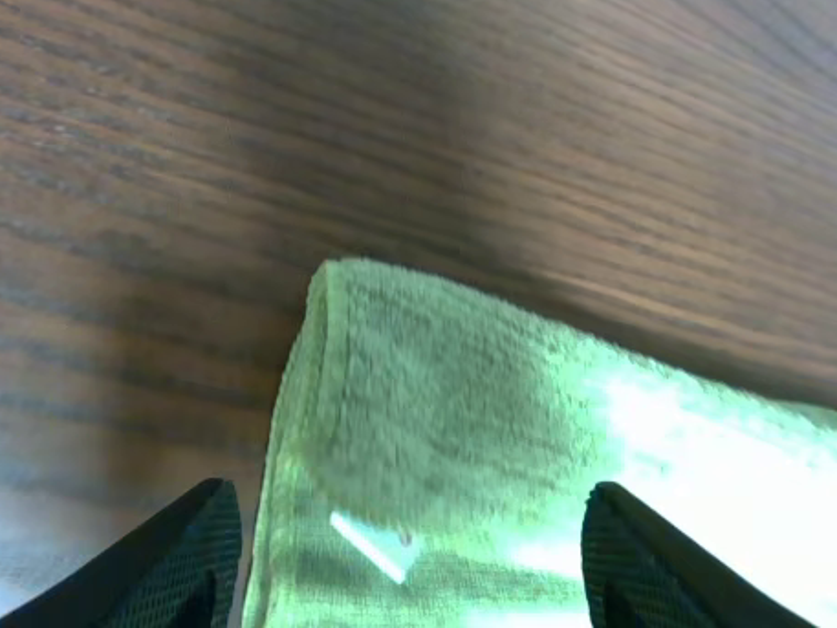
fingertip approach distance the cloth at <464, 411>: 2 inches
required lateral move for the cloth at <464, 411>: Right
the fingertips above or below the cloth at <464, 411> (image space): Below
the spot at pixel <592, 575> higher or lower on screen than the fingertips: Lower
